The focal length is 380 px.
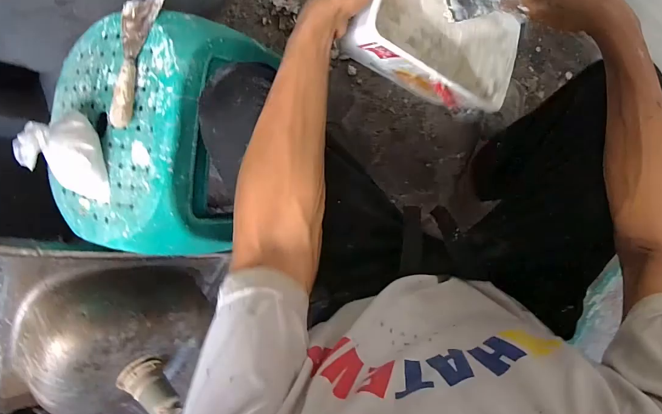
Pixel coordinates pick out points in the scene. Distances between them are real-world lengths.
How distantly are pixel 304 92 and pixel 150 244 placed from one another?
0.27m

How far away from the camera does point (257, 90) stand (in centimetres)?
37.2

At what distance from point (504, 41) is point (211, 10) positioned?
2.254 ft

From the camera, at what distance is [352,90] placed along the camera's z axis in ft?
2.68

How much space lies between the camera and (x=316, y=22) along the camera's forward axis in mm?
352

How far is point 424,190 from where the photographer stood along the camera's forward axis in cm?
81.6

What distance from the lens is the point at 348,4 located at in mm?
363

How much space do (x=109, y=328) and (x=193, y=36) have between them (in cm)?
44.4

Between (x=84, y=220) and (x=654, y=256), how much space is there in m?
0.66

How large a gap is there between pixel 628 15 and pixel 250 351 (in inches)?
15.54

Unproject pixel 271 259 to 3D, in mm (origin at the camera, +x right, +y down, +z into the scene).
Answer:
(-50, 44, 309)

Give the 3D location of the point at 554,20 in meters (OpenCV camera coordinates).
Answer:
(0.191, -0.160, 0.252)

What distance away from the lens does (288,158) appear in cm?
33.1

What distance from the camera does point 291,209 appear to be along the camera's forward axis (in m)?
0.32

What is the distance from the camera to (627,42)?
0.21 m

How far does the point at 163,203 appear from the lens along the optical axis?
16.17 inches

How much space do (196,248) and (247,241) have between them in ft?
0.65

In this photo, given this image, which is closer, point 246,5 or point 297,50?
point 297,50

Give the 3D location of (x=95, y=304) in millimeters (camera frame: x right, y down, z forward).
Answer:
(-360, 157, 474)
